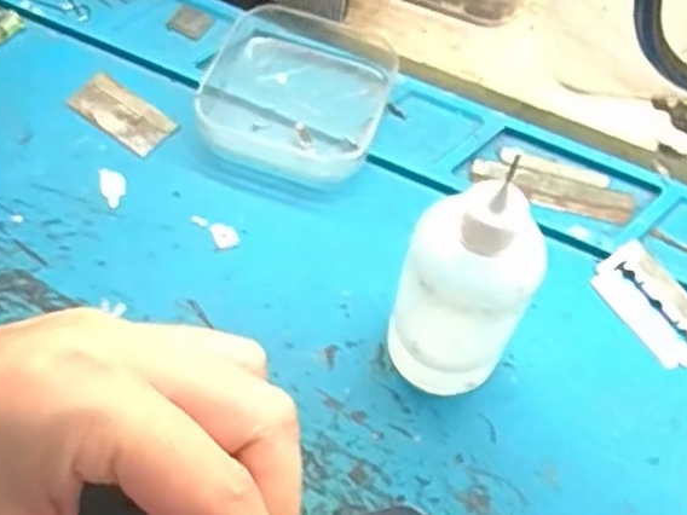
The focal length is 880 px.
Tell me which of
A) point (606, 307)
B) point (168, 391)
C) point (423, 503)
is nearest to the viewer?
point (168, 391)

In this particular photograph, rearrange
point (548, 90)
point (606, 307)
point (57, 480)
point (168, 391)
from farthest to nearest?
point (548, 90) → point (606, 307) → point (168, 391) → point (57, 480)

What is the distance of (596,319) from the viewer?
0.289 metres

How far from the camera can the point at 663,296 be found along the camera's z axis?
11.44 inches

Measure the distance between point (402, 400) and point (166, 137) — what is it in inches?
4.92

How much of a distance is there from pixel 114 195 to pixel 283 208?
0.191 ft

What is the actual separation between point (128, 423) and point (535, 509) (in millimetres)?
128

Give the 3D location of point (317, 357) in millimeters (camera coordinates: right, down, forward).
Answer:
(-8, 31, 273)

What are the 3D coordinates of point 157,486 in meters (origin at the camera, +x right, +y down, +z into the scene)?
(-0.039, 0.048, 0.183)

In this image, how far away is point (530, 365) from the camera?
10.95 inches

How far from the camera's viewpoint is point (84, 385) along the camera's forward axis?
0.183 meters

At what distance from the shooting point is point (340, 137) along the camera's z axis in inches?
12.39

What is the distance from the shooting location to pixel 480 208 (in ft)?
0.697

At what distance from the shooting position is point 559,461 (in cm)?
26.3

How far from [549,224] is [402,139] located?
0.060m

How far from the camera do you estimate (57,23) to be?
33.6 centimetres

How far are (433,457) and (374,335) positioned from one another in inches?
1.67

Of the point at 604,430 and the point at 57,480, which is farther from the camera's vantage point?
the point at 604,430

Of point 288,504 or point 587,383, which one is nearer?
point 288,504

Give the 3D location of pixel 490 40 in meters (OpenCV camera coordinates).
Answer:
(0.059, -0.088, 0.359)

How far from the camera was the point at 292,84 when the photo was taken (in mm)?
327

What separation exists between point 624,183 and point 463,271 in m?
0.121

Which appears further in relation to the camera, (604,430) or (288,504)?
(604,430)
